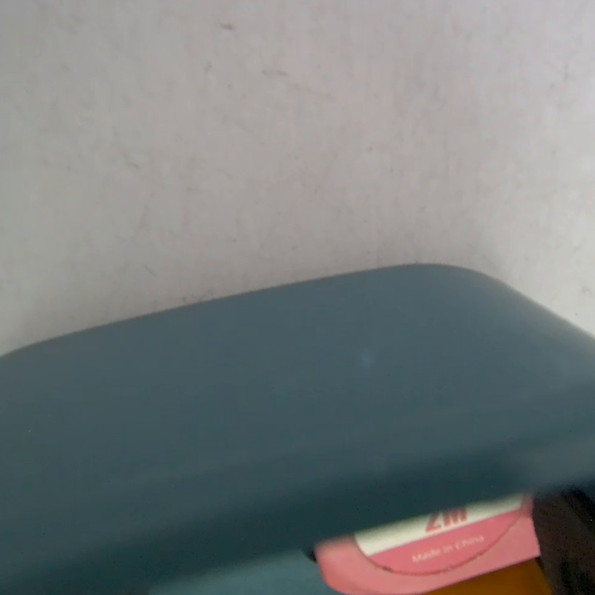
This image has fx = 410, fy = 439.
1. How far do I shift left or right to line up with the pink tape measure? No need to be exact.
Taken left-right from the claw, the pink tape measure is located 0.02 meters right.
